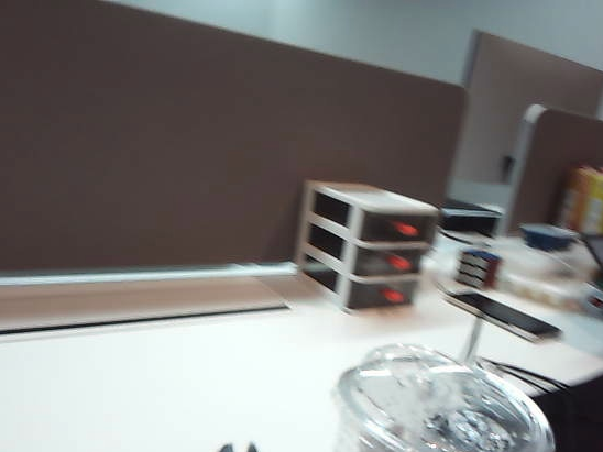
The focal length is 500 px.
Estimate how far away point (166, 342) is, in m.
0.537
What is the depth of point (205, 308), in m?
0.641
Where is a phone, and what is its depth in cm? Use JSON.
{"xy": [527, 327], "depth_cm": 72.7}
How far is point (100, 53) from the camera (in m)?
0.567
